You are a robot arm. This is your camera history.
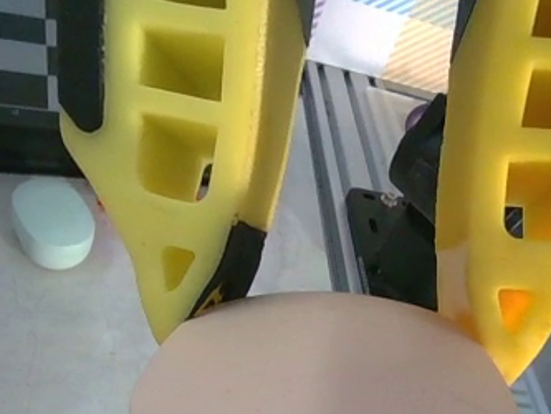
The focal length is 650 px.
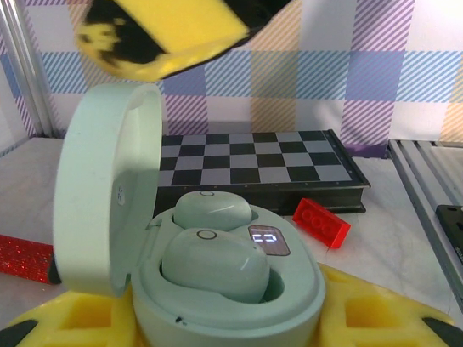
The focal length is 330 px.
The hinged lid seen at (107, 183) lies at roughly 5.0 centimeters from the camera.
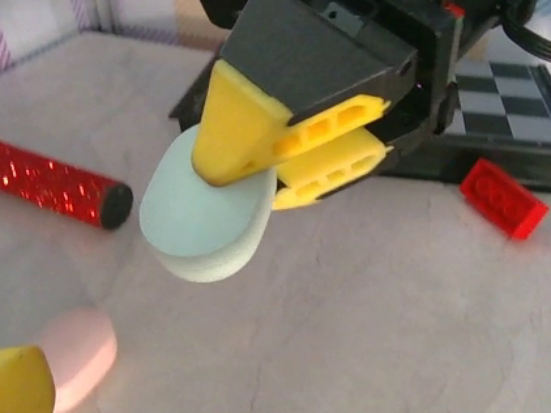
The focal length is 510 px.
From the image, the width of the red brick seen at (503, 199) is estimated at 3.6 centimeters.
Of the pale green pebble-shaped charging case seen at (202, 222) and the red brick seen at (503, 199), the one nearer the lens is the pale green pebble-shaped charging case.
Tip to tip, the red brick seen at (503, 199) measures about 6.9 centimeters.
